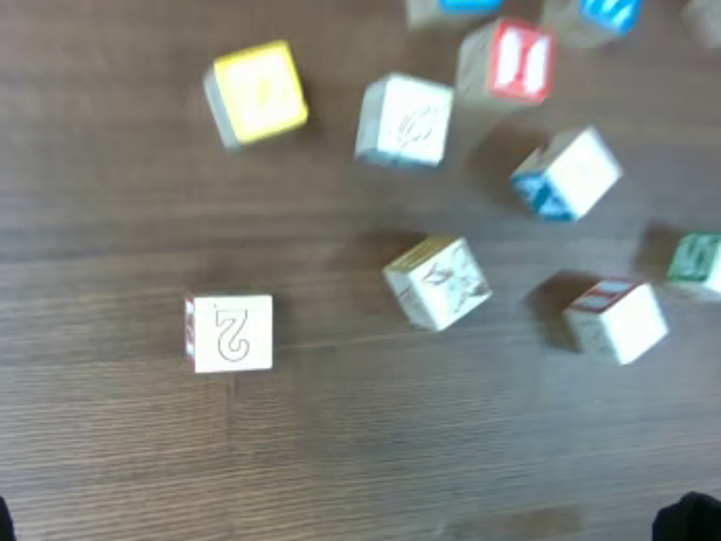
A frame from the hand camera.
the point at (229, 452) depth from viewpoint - 29.2 centimetres
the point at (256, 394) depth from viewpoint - 29.5 centimetres
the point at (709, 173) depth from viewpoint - 37.9 centimetres
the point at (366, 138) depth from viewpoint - 28.8 centimetres
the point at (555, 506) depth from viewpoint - 35.4 centimetres
